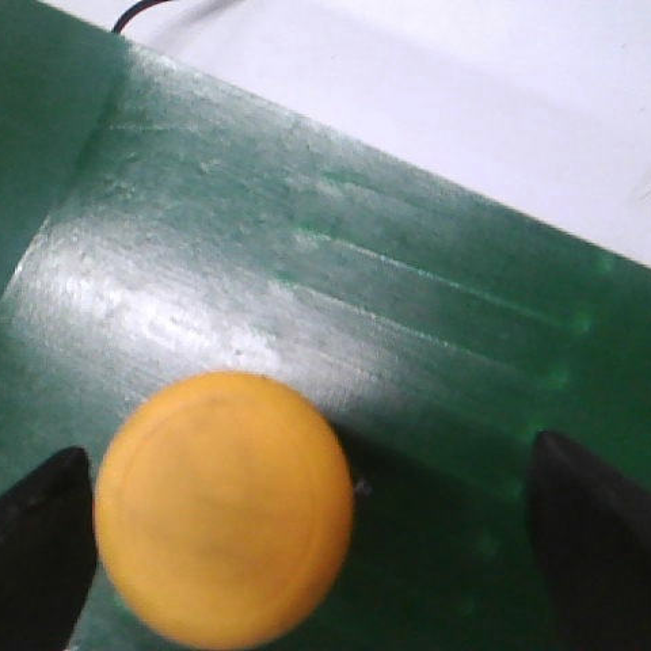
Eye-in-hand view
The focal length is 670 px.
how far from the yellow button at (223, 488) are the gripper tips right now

Roughly 3cm

